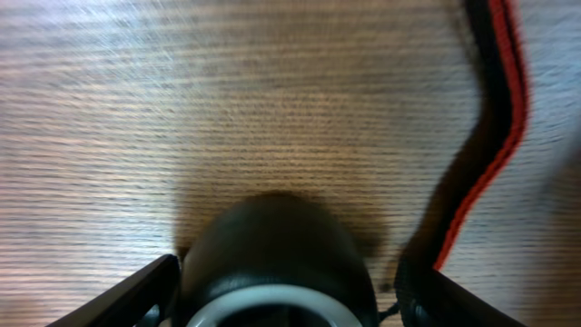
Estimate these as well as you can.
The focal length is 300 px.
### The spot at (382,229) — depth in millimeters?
99 millimeters

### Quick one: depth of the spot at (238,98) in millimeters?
81 millimeters

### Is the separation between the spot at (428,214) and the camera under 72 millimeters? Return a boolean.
false

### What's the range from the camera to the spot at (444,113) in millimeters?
85 millimeters

